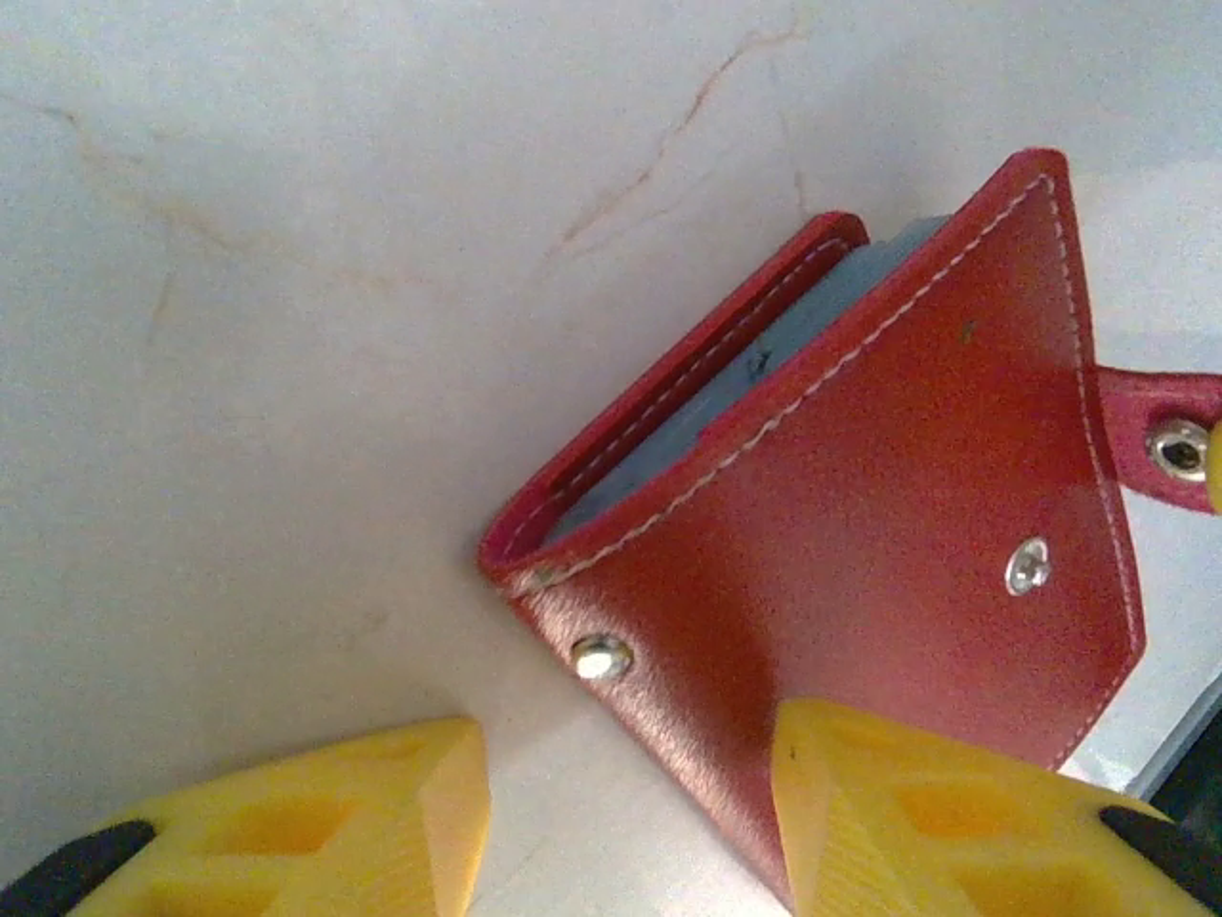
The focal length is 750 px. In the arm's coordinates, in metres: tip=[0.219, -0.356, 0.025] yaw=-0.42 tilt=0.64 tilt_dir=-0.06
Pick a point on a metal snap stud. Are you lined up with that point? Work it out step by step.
Metal snap stud: at (600, 658)
Going straight down, the gripper lands at: (624, 737)
Gap right in the image ≈ -0.006 m
Gap up in the image ≈ 0.015 m
Image right, in the arm's axes = (cos(yaw), sin(yaw)) = (cos(-0.42), sin(-0.42)) = (0.913, -0.408)
Image up, in the arm's axes = (-sin(yaw), cos(yaw)) = (0.408, 0.913)
Move = gap right · image right + gap up · image up = -0.006 · (0.913, -0.408) + 0.015 · (0.408, 0.913) = (0.001, 0.016) m
New position = tip + move = (0.219, -0.356) + (0.001, 0.016) = (0.220, -0.340) m
Length of the move = √(0.001² + 0.016²) = 0.016 m
Lined up (within 0.02 m)? 0.016 < 0.02, so yes
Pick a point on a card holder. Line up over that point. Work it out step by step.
Card holder: at (850, 539)
Going straight down, the gripper lands at: (624, 737)
Gap right in the image ≈ 0.027 m
Gap up in the image ≈ 0.024 m
Image right, in the arm's axes = (cos(yaw), sin(yaw)) = (cos(-0.42), sin(-0.42)) = (0.913, -0.408)
Image up, in the arm's axes = (-sin(yaw), cos(yaw)) = (0.408, 0.913)
Move = gap right · image right + gap up · image up = 0.027 · (0.913, -0.408) + 0.024 · (0.408, 0.913) = (0.034, 0.011) m
New position = tip + move = (0.219, -0.356) + (0.034, 0.011) = (0.253, -0.345) m
Length of the move = √(0.034² + 0.011²) = 0.036 m
Lined up before moving (within 0.02 m)? 0.036 ≥ 0.02, so no
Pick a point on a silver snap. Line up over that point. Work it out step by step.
Silver snap: at (1028, 568)
Going straight down, the gripper lands at: (624, 737)
Gap right in the image ≈ 0.064 m
Gap up in the image ≈ 0.012 m
Image right, in the arm's axes = (cos(yaw), sin(yaw)) = (cos(-0.42), sin(-0.42)) = (0.913, -0.408)
Image up, in the arm's axes = (-sin(yaw), cos(yaw)) = (0.408, 0.913)
Move = gap right · image right + gap up · image up = 0.064 · (0.913, -0.408) + 0.012 · (0.408, 0.913) = (0.063, -0.015) m
New position = tip + move = (0.219, -0.356) + (0.063, -0.015) = (0.282, -0.371) m
Length of the move = √(0.063² + (-0.015)²) = 0.065 m
Lined up before moving (within 0.02 m)? 0.065 ≥ 0.02, so no
